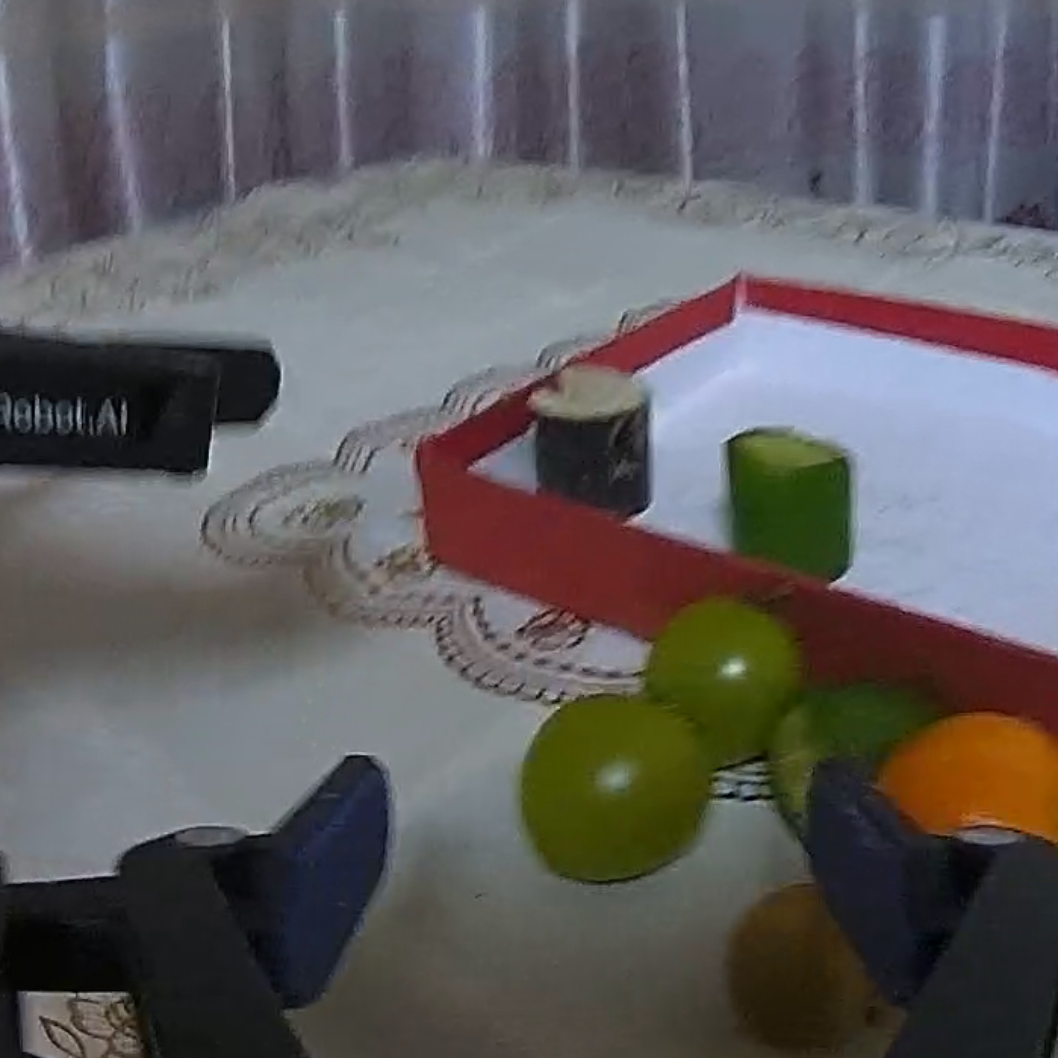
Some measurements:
**Would you say the small fruit at (612,789) is wider than 0.05 meters?**
No.

**The small fruit at (612,789) stays put; if you carried the orange at (983,769) there, would you move it right or left across the image?**
left

